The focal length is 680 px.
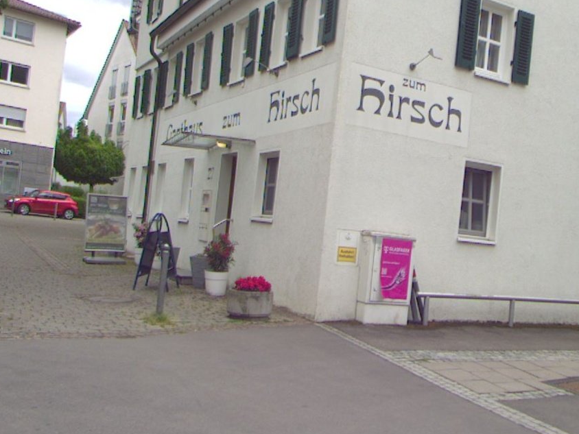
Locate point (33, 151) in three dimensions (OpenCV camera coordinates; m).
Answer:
(-15.47, -3.81, 43.86)

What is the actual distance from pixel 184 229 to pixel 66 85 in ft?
109

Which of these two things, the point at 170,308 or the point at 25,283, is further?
the point at 25,283

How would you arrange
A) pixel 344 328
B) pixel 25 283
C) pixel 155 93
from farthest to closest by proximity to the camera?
pixel 155 93, pixel 25 283, pixel 344 328

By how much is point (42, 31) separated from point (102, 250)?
3228 centimetres

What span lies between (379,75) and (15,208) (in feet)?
113

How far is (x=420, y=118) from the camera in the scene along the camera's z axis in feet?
32.7

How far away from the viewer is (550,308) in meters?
11.0

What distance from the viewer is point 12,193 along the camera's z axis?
1725 inches

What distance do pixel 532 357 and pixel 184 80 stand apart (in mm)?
11008

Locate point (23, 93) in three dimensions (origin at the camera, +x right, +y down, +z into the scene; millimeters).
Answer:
(-15880, -7167, 43515)

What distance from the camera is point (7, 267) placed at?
507 inches

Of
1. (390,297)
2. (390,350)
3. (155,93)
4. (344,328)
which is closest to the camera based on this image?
(390,350)

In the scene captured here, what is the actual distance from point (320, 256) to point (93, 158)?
1571 inches

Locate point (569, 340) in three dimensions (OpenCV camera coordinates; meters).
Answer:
(4.25, 1.81, 9.84)

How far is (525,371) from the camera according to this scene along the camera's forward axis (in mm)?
7377

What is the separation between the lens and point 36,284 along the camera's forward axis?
430 inches

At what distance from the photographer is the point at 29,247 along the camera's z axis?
62.9 ft

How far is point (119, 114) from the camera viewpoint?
54.5m

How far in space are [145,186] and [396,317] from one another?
11.4 metres

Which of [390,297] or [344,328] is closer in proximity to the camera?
[344,328]

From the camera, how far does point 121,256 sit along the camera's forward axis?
58.4 feet
